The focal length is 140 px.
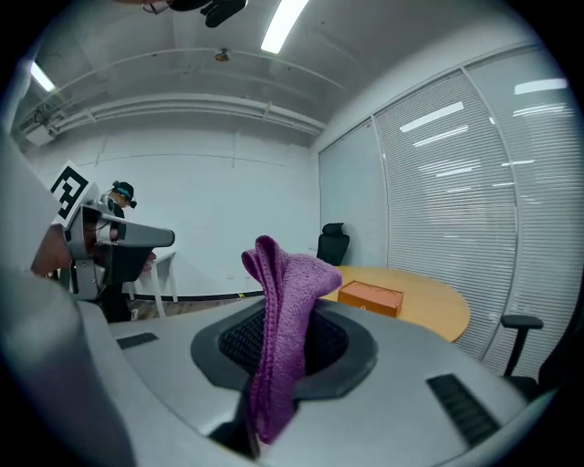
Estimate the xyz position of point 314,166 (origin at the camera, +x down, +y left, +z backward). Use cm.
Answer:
(-114.8, -41.9, -234.2)

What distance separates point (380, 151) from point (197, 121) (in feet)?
8.813

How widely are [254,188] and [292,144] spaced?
3.780 feet

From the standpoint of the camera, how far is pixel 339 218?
72.97 inches

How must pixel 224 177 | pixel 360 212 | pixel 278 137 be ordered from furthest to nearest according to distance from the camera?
1. pixel 278 137
2. pixel 224 177
3. pixel 360 212

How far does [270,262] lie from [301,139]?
9.669 feet

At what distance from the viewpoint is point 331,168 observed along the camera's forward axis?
1.965 m

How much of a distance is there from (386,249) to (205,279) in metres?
2.360

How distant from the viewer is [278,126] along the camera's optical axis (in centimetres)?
222.7

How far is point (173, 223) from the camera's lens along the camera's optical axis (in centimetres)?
159.5

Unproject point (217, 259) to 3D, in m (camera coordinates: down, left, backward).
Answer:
(0.439, 1.085, -1.868)

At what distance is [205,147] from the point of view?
5.700 ft

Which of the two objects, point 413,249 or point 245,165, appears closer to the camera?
point 413,249

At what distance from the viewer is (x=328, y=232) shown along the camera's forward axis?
1.843 m

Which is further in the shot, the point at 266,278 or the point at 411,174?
the point at 411,174

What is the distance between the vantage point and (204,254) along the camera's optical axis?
1.788 metres

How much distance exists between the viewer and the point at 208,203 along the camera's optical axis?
180.0cm

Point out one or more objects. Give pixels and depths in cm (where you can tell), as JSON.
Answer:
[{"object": "box", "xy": [370, 296], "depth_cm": 47.6}, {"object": "folded cloth", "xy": [281, 319]}]
